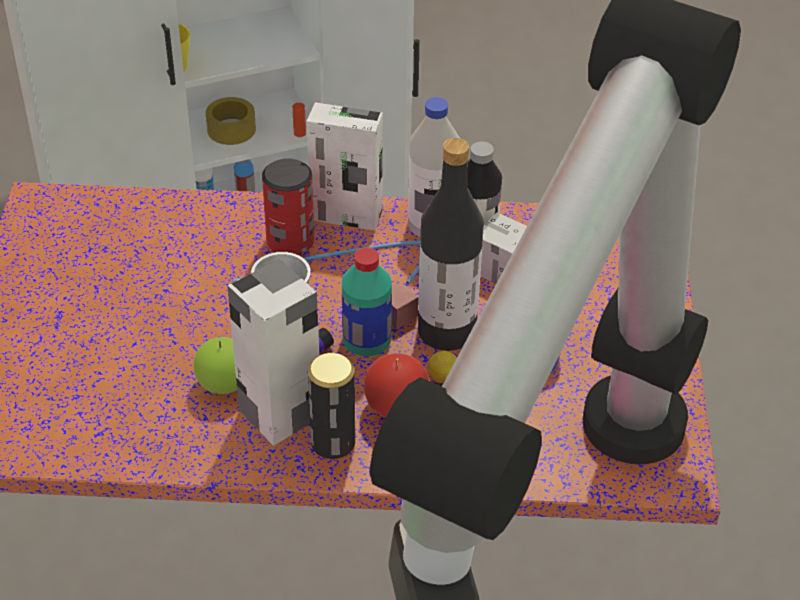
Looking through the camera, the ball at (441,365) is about 6 ft away.
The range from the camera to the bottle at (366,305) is 6 ft.
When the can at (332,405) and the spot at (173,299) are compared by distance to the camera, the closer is the can at (332,405).
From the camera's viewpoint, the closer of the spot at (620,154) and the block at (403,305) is the spot at (620,154).
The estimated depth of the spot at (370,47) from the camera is 9 ft.
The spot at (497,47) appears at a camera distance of 12 ft.
